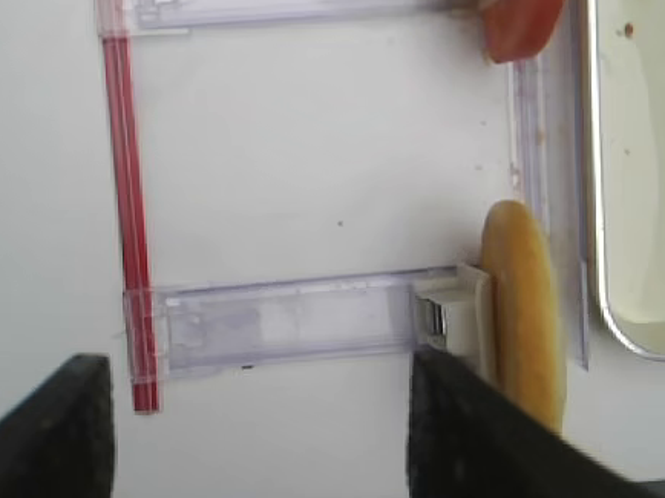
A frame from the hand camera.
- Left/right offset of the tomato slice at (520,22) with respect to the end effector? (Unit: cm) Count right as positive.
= +9.2
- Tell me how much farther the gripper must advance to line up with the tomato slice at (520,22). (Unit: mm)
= 167
